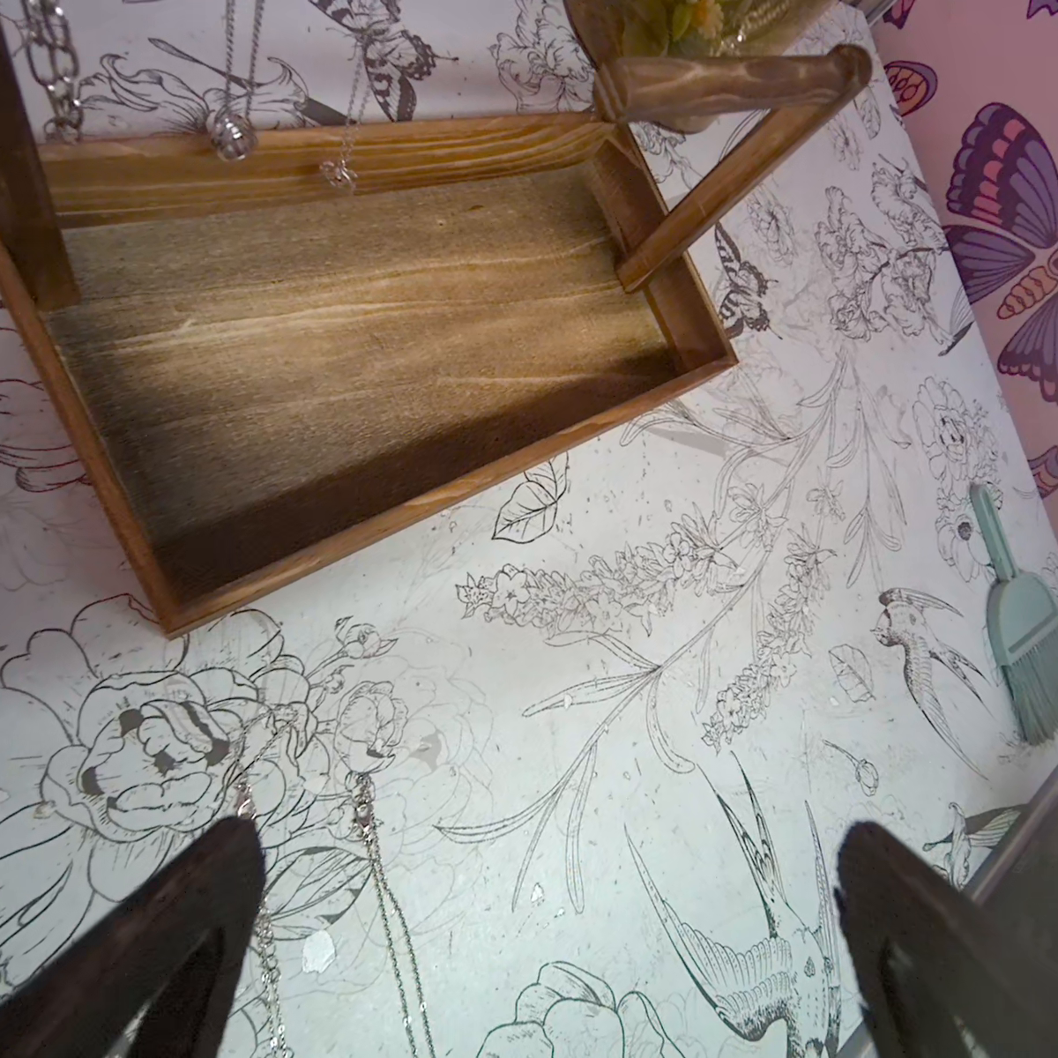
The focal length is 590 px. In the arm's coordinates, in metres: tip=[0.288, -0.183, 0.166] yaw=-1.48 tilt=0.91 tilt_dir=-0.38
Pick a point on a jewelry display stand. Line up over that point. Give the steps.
Jewelry display stand: pixel (312, 358)
Going straight down, the gripper lands at: (344, 777)
Error right in the picture ≈ -0.029 m
Error up in the picture ≈ 0.156 m
Picture right, in the arm's axes = (cos(yaw), sin(yaw)) = (cos(-1.48), sin(-1.48)) = (0.091, -0.996)
Picture up, in the arm's axes = (-sin(yaw), cos(yaw)) = (0.996, 0.091)
Move = error right × picture right + error up × picture up = -0.029 × (0.091, -0.996) + 0.156 × (0.996, 0.091) = (0.153, 0.043) m
Goal = tip + move = (0.288, -0.183) + (0.153, 0.043) = (0.441, -0.140) m
Length of the move = √(0.153² + 0.043²) = 0.159 m
Lined up to begin with (within 0.02 m)? 0.159 ≥ 0.02, so no
